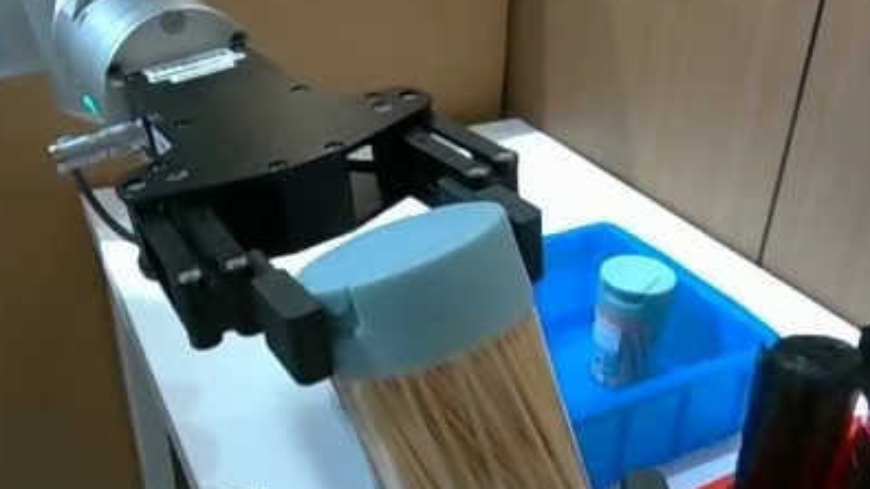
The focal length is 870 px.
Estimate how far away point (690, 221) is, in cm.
79.4
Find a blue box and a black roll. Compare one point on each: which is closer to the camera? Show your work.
Blue box: pixel (679, 410), depth ≈ 50.4 cm
Black roll: pixel (807, 375), depth ≈ 34.1 cm
Depths: 34.1 < 50.4
Closer to the camera: black roll
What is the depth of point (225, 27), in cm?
30.3
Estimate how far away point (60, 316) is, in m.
0.836
